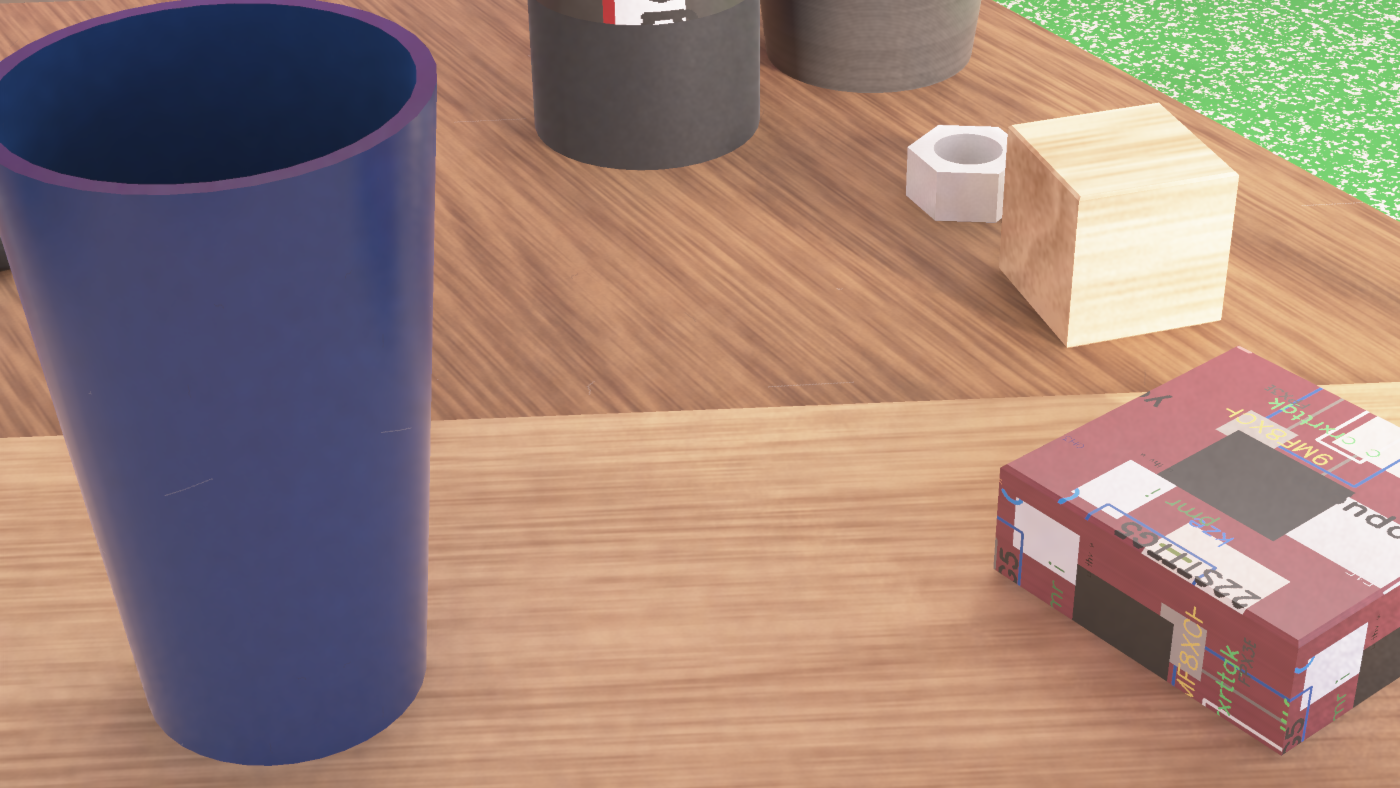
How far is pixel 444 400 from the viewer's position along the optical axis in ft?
1.632

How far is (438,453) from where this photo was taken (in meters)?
0.452

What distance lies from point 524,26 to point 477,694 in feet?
1.041

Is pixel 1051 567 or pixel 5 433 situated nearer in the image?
pixel 1051 567

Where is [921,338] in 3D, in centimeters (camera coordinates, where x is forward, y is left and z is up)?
(51.6, -5.0, 1.2)

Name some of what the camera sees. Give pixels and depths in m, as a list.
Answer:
- box (1223, 542): 0.384 m
- cup (240, 349): 0.325 m

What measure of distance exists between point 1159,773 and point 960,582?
5.8cm

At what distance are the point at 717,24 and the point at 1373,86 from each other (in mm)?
2364

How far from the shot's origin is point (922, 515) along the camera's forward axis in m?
0.432

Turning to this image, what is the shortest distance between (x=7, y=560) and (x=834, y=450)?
0.158 metres

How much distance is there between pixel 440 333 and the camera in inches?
20.51

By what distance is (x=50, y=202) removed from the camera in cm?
31.4

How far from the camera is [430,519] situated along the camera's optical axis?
17.07 inches

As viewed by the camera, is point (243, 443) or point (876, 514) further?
point (876, 514)

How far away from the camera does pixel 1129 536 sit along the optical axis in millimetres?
386

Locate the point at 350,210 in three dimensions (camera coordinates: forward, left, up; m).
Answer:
(0.321, 0.049, 0.026)

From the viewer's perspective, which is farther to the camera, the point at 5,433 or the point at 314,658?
the point at 5,433

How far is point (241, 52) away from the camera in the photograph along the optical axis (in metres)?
0.366
